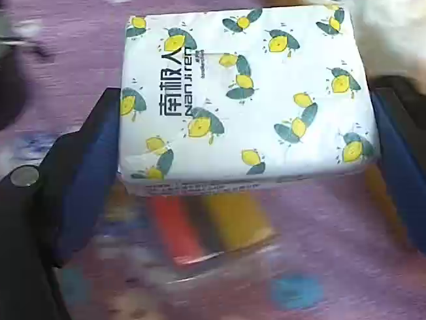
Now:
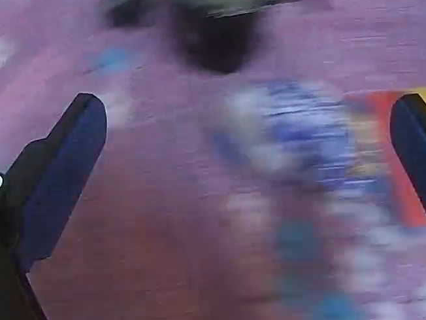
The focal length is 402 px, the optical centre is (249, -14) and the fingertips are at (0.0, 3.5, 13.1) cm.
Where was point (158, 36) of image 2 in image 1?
out of view
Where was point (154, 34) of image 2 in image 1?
out of view
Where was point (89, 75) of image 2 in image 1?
out of view
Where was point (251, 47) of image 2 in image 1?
[25, 97]
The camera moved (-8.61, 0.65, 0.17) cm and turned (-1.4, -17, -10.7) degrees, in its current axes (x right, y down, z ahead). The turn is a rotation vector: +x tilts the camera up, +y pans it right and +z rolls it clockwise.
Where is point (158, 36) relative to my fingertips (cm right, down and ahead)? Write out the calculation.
In image 1: out of view, so can't triangulate
Estimated depth ~ 24.9 cm
Right of the camera = (x - centre x) * depth / focal length = (158 - 249) * 24.9 / 402 = -5.6 cm
Down from the camera = (y - centre y) * depth / focal length = (36 - (-14)) * 24.9 / 402 = 3.1 cm
Offset = (right, down, depth) - fingertips = (-5.6, 3.1, 24.9) - (0.0, 3.5, 13.1) = (-5.6, -0.4, 11.8) cm
Between the fingers? no
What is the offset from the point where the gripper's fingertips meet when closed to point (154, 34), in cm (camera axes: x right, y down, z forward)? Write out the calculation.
In image 1: out of view, so can't triangulate
Estimated depth ~ 24.9 cm
Right of the camera = (x - centre x) * depth / focal length = (154 - 249) * 24.9 / 402 = -5.9 cm
Down from the camera = (y - centre y) * depth / focal length = (34 - (-14)) * 24.9 / 402 = 3.0 cm
Offset = (right, down, depth) - fingertips = (-5.9, 3.0, 24.9) - (0.0, 3.5, 13.1) = (-5.9, -0.5, 11.8) cm
Between the fingers? no
